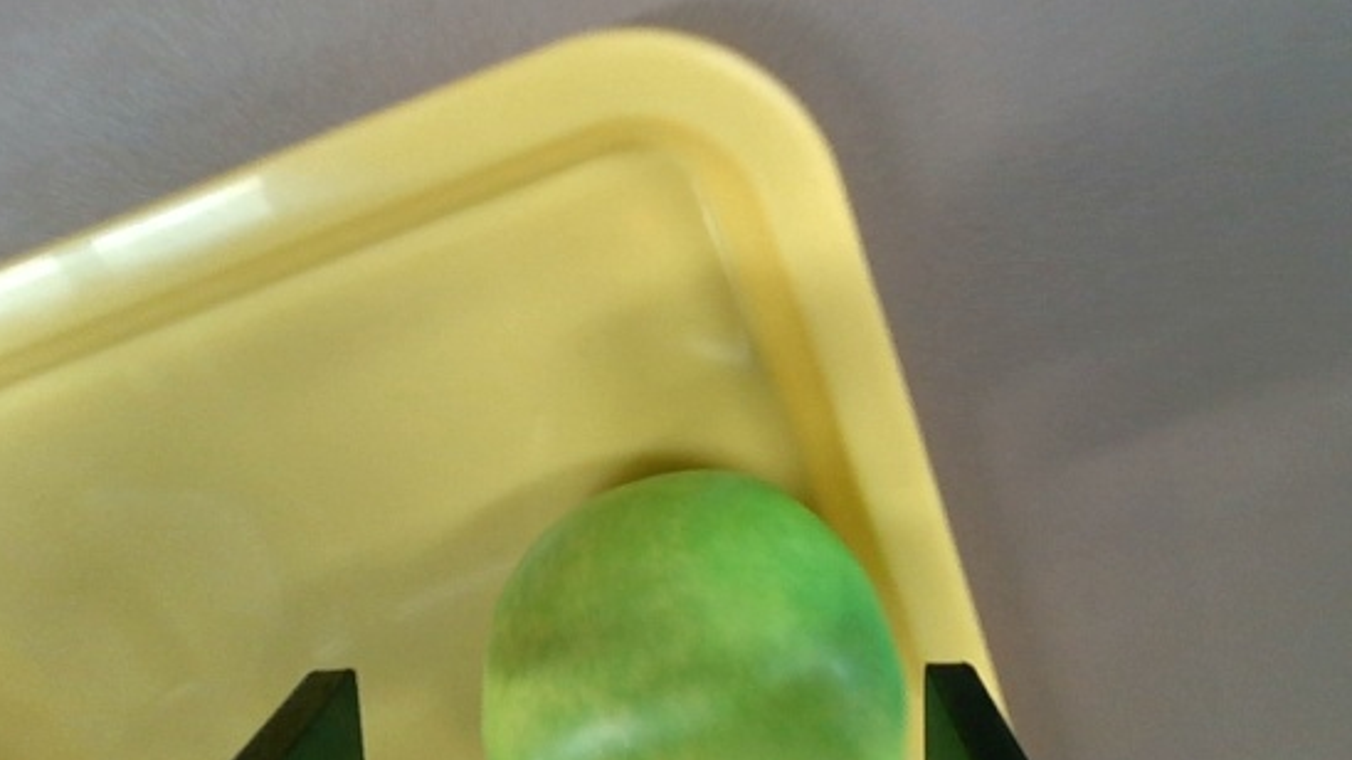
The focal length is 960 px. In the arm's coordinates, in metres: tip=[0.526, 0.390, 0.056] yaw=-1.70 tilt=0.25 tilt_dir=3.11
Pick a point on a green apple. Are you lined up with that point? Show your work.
Green apple: pixel (696, 692)
Going straight down, the gripper lands at: (643, 684)
Offset right in the image ≈ 0.009 m
Offset up in the image ≈ 0.003 m
Image right, in the arm's axes = (cos(yaw), sin(yaw)) = (cos(-1.70), sin(-1.70)) = (-0.129, -0.992)
Image up, in the arm's axes = (-sin(yaw), cos(yaw)) = (0.992, -0.129)
Move = offset right * image right + offset up * image up = 0.009 * (-0.129, -0.992) + 0.003 * (0.992, -0.129) = (0.002, -0.009) m
Goal = tip + move = (0.526, 0.390) + (0.002, -0.009) = (0.528, 0.381) m
Distance to move = sqrt(0.002^2 + (-0.009)^2) = 0.009 m
Lined up (within 0.02 m)? 0.009 < 0.02, so yes
